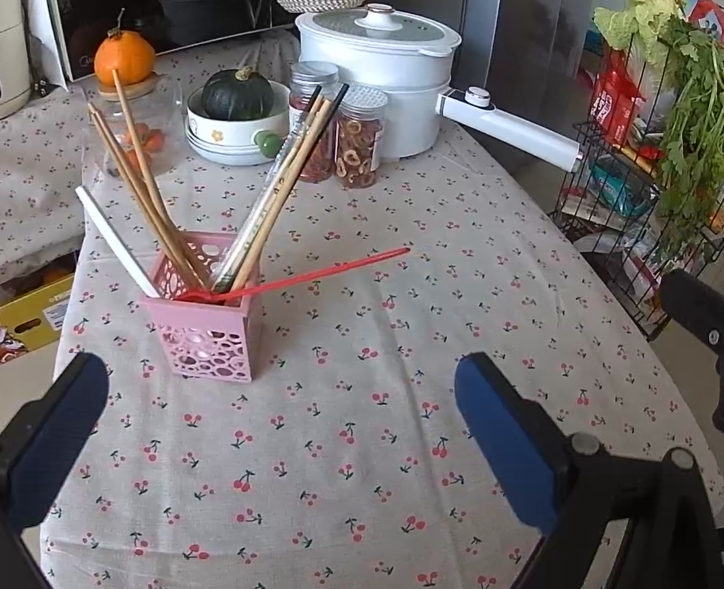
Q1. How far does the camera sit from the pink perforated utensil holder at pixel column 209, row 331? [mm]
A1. approx. 279 millimeters

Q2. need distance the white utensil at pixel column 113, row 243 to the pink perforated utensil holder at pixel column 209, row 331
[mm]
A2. approx. 93 millimeters

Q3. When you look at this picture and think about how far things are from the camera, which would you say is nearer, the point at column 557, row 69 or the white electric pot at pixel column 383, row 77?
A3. the white electric pot at pixel column 383, row 77

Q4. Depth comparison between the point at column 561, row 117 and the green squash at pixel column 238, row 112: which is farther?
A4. the point at column 561, row 117

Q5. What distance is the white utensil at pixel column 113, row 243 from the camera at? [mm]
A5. approx. 219 millimeters

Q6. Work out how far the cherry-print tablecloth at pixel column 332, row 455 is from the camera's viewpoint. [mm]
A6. approx. 297 millimeters

